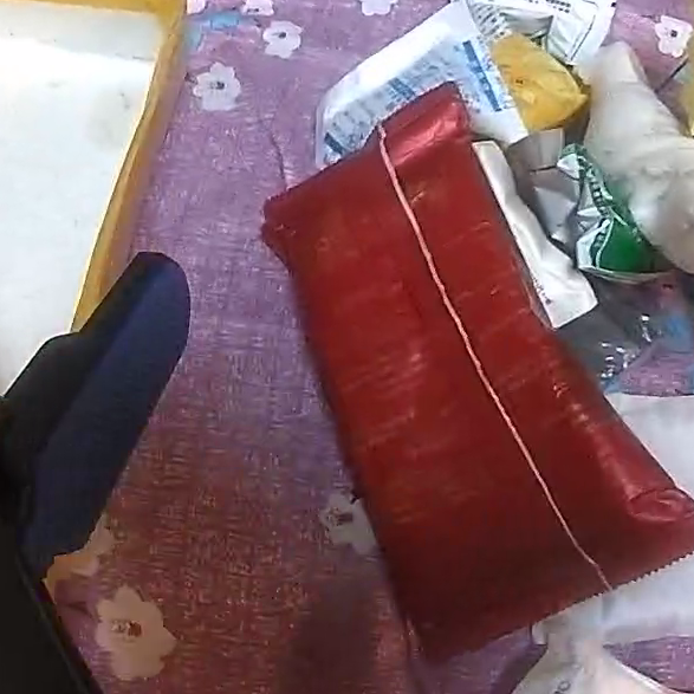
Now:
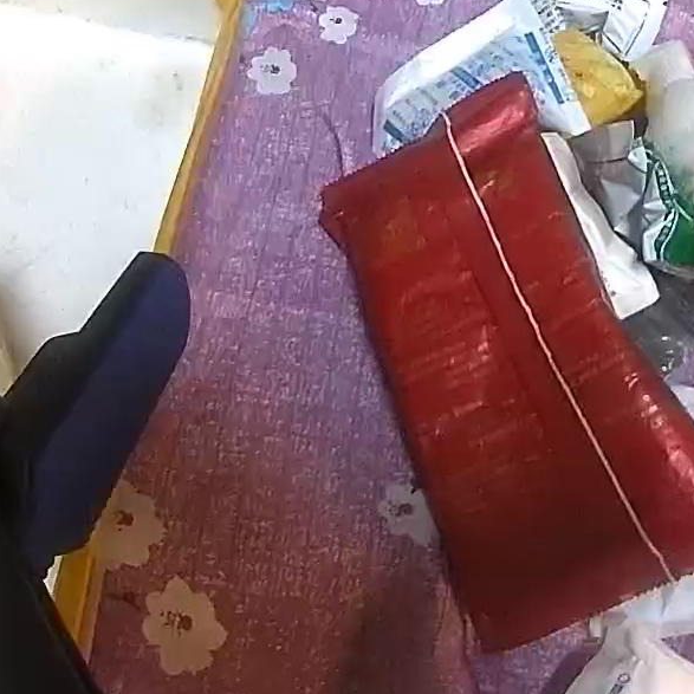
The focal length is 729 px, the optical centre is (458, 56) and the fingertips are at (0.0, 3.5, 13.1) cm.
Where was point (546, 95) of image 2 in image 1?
[482, 103]
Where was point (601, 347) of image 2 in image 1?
[530, 355]
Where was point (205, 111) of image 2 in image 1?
[143, 130]
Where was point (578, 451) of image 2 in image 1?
[511, 459]
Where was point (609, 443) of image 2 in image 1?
[541, 452]
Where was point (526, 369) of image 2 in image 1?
[458, 378]
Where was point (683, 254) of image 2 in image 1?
[620, 260]
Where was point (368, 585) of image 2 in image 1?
[312, 593]
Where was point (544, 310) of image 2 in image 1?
[475, 319]
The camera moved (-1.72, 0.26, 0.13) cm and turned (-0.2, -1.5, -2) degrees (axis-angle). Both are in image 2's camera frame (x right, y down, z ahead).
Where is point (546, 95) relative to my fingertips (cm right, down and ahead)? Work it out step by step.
In image 1: (482, 103)
Lens distortion: small
Without the rotation = (482, 103) rotated by (0.2, 1.5, 2) degrees = (500, 102)
Parallax in x = 500 - 546 = -46 px
Pixels from centre = 500 - 458 = 42 px
Depth = (focal length × move right - pixels from centre × move ahead) / parallax = (729 × (-1.72) - 42 × 0.13) / (-46) = (-1253.88 - 5.46) / (-46) = -1259.34 / (-46) = 27.4 cm
Right of the camera = (x - centre x) × depth / focal length = (546 - 458) × 27.4 / 729 = 3.3 cm
Down from the camera = (y - centre y) × depth / focal length = (95 - 56) × 27.4 / 729 = 1.5 cm
From the fingertips = (right, down, depth) - fingertips = (3.3, 1.5, 27.4) - (0.0, 3.5, 13.1) = (3.3, -2.0, 14.3) cm
If I closed now, would that point be between the fingertips? no
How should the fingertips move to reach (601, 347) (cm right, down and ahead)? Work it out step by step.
In image 1: (530, 355)
Lens distortion: too large to triangulate
Estimated depth ≈ 18.3 cm
Right of the camera ≈ 3.9 cm
Down from the camera ≈ 7.8 cm
From the fingertips = (right, down, depth) - fingertips = (3.9, 7.8, 18.3) - (0.0, 3.5, 13.1) = (3.9, 4.3, 5.2) cm
If I closed now, would that point be between the fingertips? no
